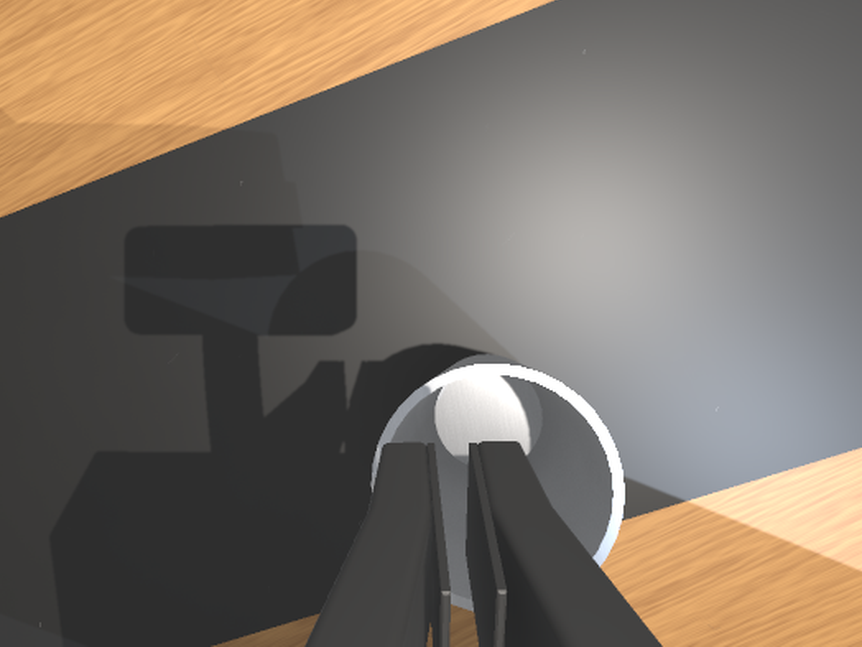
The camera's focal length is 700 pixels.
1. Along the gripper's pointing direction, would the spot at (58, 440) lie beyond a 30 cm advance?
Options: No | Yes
No
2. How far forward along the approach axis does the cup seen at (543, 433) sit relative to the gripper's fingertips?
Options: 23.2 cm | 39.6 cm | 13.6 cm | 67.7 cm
13.6 cm
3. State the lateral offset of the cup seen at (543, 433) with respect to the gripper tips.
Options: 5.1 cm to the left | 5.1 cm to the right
5.1 cm to the right
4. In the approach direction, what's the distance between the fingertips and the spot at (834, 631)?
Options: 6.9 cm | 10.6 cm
10.6 cm
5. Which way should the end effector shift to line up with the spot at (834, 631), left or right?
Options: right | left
right
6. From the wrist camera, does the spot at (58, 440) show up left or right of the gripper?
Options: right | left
left
